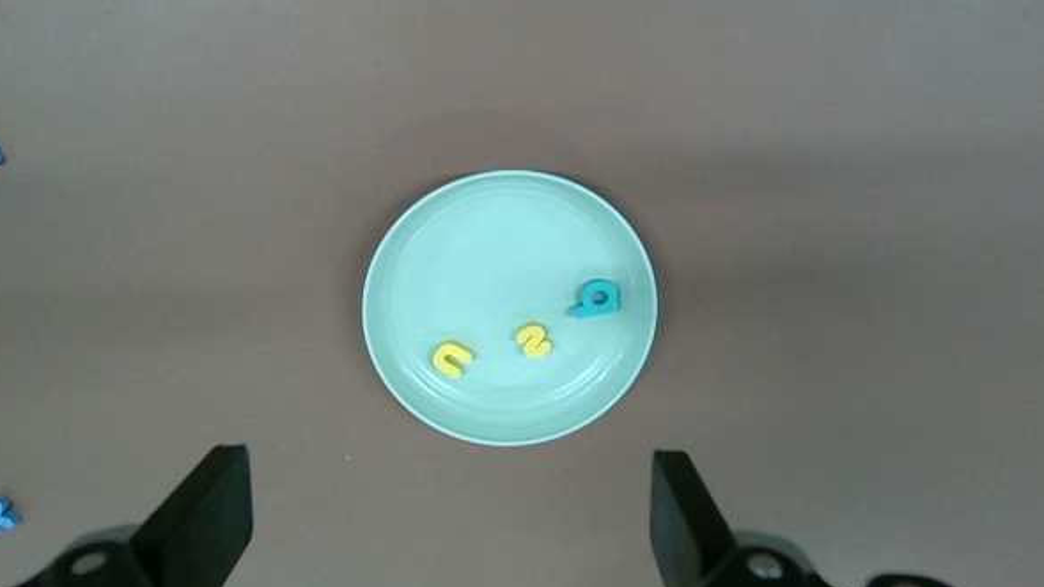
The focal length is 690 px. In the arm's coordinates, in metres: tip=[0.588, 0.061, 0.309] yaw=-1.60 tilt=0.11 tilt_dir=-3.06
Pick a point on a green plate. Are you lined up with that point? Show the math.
Green plate: pixel (463, 238)
Going straight down, the gripper lands at: (476, 205)
Gap right in the image ≈ -0.009 m
Gap up in the image ≈ -0.023 m
Image right, in the arm's axes = (cos(yaw), sin(yaw)) = (cos(-1.60), sin(-1.60)) = (-0.029, -1.000)
Image up, in the arm's axes = (-sin(yaw), cos(yaw)) = (1.000, -0.029)
Move = gap right × image right + gap up × image up = -0.009 × (-0.029, -1.000) + (-0.023) × (1.000, -0.029) = (-0.023, 0.010) m
Goal = tip + move = (0.588, 0.061) + (-0.023, 0.010) = (0.565, 0.071) m
Distance to move = √((-0.023)² + 0.010²) = 0.025 m
Lined up (within 0.02 m)? 0.025 ≥ 0.02, so no
